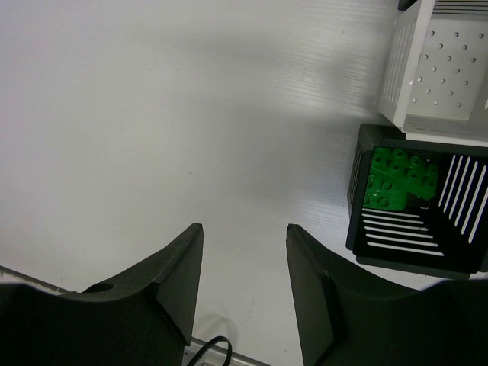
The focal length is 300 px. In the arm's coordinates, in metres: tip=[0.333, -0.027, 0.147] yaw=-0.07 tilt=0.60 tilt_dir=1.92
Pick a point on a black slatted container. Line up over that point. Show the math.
Black slatted container: at (438, 236)
Spot straight below the gripper: (290, 159)
Offset right in the picture ~ 0.123 m
Offset up in the picture ~ -0.040 m
Picture right, in the arm's axes = (cos(yaw), sin(yaw)) = (cos(-0.07), sin(-0.07)) = (0.998, -0.070)
Picture up, in the arm's axes = (-sin(yaw), cos(yaw)) = (0.070, 0.998)
Move = offset right * picture right + offset up * picture up = 0.123 * (0.998, -0.070) + (-0.040) * (0.070, 0.998) = (0.120, -0.049) m
Target = tip + move = (0.333, -0.027) + (0.120, -0.049) = (0.453, -0.076) m
Length of the move = sqrt(0.120**2 + (-0.049)**2) = 0.130 m
Lined up to begin with (within 0.02 m)? 0.130 >= 0.02, so no
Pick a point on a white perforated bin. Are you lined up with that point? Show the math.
White perforated bin: at (435, 91)
Spot straight below the gripper: (290, 159)
Offset right in the picture ~ 0.119 m
Offset up in the picture ~ 0.065 m
Picture right, in the arm's axes = (cos(yaw), sin(yaw)) = (cos(-0.07), sin(-0.07)) = (0.998, -0.070)
Picture up, in the arm's axes = (-sin(yaw), cos(yaw)) = (0.070, 0.998)
Move = offset right * picture right + offset up * picture up = 0.119 * (0.998, -0.070) + 0.065 * (0.070, 0.998) = (0.123, 0.057) m
Target = tip + move = (0.333, -0.027) + (0.123, 0.057) = (0.456, 0.030) m
Length of the move = sqrt(0.123**2 + 0.057**2) = 0.136 m
Lined up (within 0.02 m)? 0.136 >= 0.02, so no
